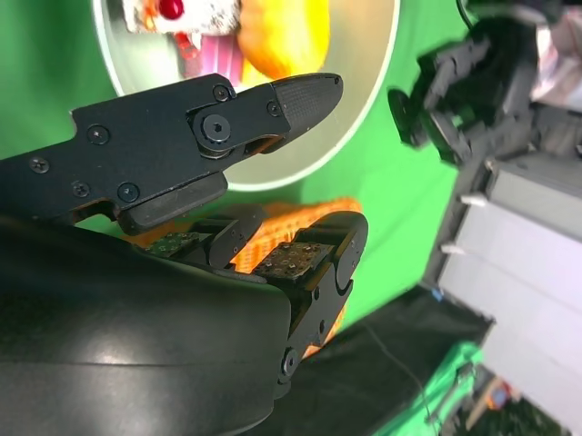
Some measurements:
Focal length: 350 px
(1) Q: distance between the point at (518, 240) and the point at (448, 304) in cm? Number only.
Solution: 136.3
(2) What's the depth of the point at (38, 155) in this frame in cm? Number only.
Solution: 6.3
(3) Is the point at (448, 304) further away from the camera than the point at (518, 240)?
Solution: nope
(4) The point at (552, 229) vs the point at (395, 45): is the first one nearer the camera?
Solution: nope
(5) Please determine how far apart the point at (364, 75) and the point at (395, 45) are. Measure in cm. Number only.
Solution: 15.3
